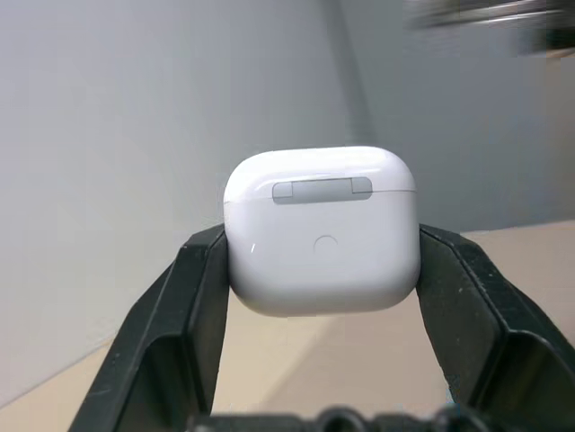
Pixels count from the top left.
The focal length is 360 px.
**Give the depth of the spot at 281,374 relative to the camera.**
0.381 metres

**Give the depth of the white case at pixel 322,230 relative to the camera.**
0.086 metres

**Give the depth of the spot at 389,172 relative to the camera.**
0.085 metres

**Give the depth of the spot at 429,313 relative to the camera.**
0.085 metres

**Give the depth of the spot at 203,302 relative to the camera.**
0.067 metres

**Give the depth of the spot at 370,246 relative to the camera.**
0.085 metres

